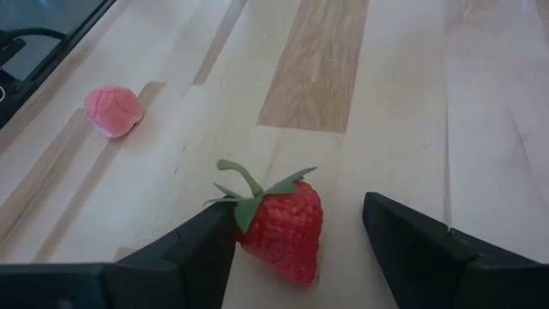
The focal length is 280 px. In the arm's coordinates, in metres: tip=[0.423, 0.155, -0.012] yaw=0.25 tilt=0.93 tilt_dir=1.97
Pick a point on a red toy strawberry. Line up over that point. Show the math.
Red toy strawberry: pixel (277, 215)
Going straight down, the gripper lands at: (302, 202)
Gap right in the image ≈ -0.007 m
Gap up in the image ≈ -0.011 m
Image right, in the arm's axes = (cos(yaw), sin(yaw)) = (cos(0.25), sin(0.25)) = (0.969, 0.247)
Image up, in the arm's axes = (-sin(yaw), cos(yaw)) = (-0.247, 0.969)
Move = gap right · image right + gap up · image up = -0.007 · (0.969, 0.247) + (-0.011) · (-0.247, 0.969) = (-0.004, -0.012) m
Goal = tip + move = (0.423, 0.155) + (-0.004, -0.012) = (0.419, 0.143) m
Length of the move = √((-0.004)² + (-0.012)²) = 0.013 m
Already lined up (within 0.02 m)? 0.013 < 0.02, so yes
